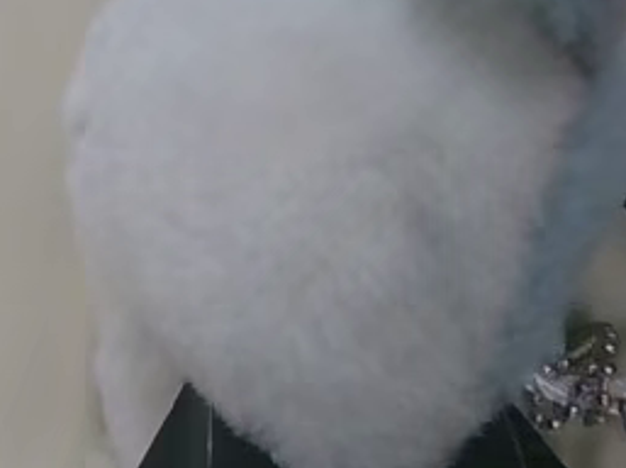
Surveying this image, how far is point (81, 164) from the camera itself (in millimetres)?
92

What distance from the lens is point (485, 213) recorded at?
0.067 m

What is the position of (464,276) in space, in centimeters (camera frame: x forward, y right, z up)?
(6.8, 1.0, -0.3)

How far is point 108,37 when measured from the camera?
97 mm

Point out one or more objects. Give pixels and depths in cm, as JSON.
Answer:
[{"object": "grey-white pouch", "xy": [315, 220], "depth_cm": 6.9}]

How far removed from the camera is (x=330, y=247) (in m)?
0.068

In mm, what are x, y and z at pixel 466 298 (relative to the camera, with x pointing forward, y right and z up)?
(68, 11, -5)

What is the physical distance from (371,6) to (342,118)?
10mm

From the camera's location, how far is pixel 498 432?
71mm

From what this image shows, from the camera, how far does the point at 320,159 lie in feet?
0.234

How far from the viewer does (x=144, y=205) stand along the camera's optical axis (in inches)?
3.19

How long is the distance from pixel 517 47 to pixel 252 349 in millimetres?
28

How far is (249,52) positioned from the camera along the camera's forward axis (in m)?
0.081

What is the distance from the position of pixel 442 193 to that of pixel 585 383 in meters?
0.058
